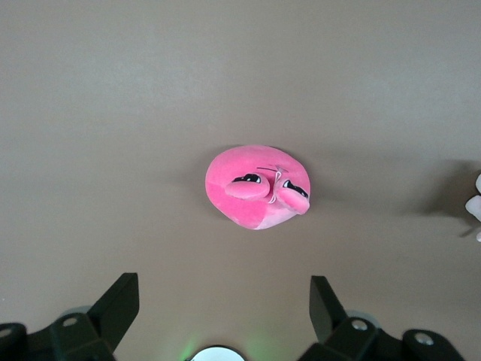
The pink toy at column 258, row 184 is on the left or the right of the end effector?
right
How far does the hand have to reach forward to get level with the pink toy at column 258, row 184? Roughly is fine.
10 inches
